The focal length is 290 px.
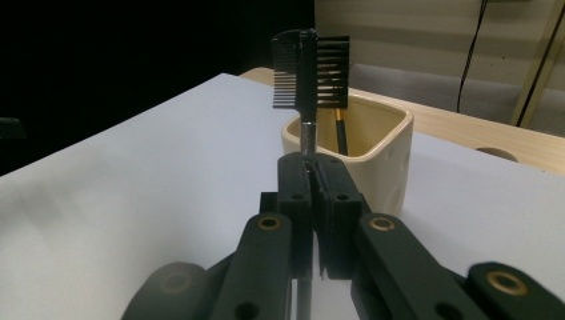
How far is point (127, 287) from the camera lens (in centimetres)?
26.8

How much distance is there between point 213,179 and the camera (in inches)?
14.64

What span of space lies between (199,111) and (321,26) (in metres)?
1.365

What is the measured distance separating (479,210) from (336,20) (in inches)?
60.25

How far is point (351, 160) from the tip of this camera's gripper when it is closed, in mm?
83

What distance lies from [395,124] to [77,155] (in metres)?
0.496

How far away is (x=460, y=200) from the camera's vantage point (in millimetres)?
281

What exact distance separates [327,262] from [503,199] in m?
0.279

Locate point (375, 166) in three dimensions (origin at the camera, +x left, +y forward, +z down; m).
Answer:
(-0.062, 0.192, 0.005)

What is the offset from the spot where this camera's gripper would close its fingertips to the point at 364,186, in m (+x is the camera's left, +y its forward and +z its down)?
(-0.048, 0.089, 0.012)

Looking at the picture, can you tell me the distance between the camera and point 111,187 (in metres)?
0.395

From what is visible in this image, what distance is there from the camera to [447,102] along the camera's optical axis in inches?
57.47

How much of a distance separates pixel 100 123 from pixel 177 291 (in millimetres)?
966

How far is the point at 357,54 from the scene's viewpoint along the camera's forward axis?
5.244 feet

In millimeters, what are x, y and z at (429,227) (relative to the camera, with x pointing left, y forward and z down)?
(-136, 264, 62)

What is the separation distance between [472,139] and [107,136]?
58.0cm

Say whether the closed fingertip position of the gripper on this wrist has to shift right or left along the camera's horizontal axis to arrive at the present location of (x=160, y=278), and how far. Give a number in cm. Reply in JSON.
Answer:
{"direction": "left", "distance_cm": 3.2}

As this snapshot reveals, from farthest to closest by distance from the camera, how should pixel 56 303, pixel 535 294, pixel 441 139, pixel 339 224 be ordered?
1. pixel 441 139
2. pixel 56 303
3. pixel 339 224
4. pixel 535 294

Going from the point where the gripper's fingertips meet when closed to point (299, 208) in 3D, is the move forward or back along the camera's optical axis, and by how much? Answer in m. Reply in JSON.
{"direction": "back", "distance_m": 0.036}

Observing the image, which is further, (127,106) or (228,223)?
(127,106)

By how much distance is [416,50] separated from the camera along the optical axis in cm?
137.1

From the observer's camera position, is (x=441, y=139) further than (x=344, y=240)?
Yes

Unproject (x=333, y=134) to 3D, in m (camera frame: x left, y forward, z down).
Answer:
(-0.050, 0.278, -0.024)

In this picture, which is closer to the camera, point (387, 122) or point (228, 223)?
point (387, 122)

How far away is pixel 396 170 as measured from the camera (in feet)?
0.718

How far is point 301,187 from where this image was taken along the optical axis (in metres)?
0.084

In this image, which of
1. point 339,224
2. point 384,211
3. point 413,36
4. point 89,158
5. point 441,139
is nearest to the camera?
point 339,224
